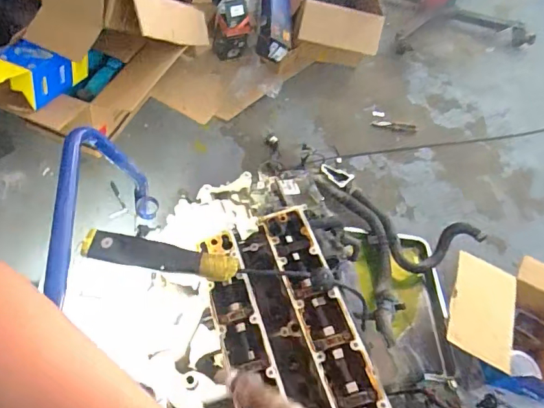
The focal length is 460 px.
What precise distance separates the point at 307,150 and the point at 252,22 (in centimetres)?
65.2

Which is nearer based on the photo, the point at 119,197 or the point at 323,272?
the point at 323,272

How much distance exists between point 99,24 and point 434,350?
1.581 metres

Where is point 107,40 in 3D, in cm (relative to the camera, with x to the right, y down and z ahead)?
(-58.9, -58.9, 153.3)

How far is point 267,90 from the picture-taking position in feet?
7.223

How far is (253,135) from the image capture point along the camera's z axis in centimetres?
204.7

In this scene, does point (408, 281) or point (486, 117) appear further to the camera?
point (486, 117)

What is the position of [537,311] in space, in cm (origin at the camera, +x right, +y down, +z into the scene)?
(83.7, 33.5, 167.9)

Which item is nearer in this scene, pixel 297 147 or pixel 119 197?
pixel 119 197

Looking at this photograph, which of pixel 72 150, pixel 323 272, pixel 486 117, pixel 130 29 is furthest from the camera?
pixel 486 117

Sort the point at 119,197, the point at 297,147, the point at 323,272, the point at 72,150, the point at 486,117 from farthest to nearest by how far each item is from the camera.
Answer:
the point at 486,117 > the point at 297,147 > the point at 119,197 > the point at 323,272 > the point at 72,150

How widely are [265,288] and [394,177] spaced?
1255 millimetres

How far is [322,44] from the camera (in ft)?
7.751

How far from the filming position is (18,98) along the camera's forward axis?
1.426 meters

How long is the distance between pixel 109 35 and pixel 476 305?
4.837 feet

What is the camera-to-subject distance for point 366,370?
811 mm

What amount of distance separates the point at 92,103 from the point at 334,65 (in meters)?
1.357

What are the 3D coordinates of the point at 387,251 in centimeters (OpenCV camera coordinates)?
(40.8, 16.5, 178.6)

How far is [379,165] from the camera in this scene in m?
2.101

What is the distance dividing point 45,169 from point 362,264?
4.074ft

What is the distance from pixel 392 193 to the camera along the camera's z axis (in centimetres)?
204.1

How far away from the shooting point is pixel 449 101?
247.4 cm

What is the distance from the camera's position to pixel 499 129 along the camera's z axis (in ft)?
8.051
